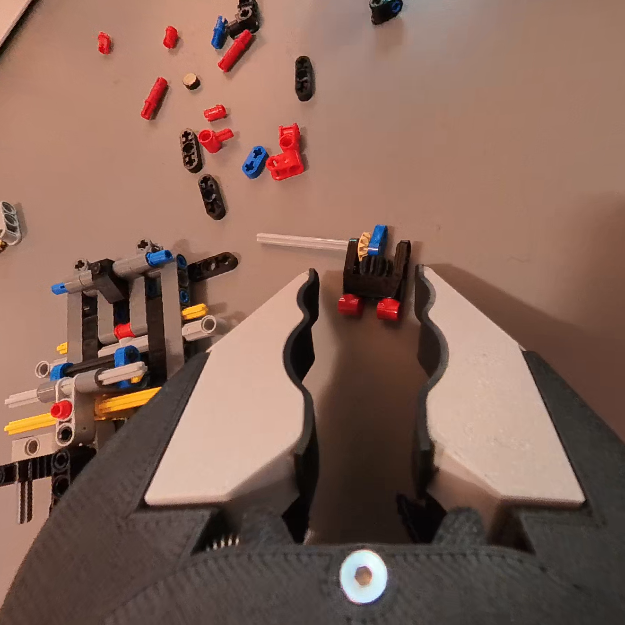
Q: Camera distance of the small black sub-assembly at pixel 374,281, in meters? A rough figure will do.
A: 0.14 meters
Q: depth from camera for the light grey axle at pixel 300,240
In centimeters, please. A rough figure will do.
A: 16 centimeters
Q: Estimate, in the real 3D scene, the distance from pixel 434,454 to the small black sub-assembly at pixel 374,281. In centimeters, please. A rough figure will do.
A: 9 centimeters
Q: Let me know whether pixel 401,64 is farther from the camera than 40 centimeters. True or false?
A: false
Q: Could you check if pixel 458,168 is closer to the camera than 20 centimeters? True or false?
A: true
